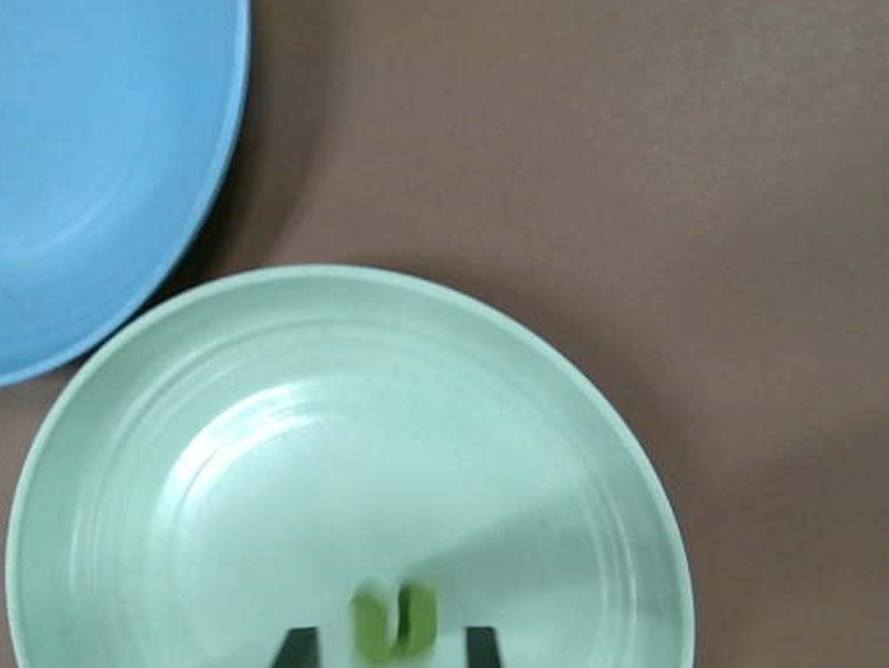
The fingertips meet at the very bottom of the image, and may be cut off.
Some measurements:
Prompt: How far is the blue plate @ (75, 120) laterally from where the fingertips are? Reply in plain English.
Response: Relative to the jaws, the side-to-side position of the blue plate @ (75, 120) is 0.097m left.

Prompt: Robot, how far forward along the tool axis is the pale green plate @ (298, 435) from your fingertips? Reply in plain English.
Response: The fingertips would come level with the pale green plate @ (298, 435) after a forward move of 0.048m.

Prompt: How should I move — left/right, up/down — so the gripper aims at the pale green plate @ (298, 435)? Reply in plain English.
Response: For the TCP to aim directly at the pale green plate @ (298, 435), the required in-plane correction is 0.030m left and 0.049m up.

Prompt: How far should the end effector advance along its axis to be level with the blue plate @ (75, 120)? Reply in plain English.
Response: In the pointing direction, the distance still to close between the jaws and the blue plate @ (75, 120) is 0.054m.

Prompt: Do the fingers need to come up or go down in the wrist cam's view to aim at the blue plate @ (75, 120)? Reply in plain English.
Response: In my own camera frame, to point at the blue plate @ (75, 120) I have to go up.

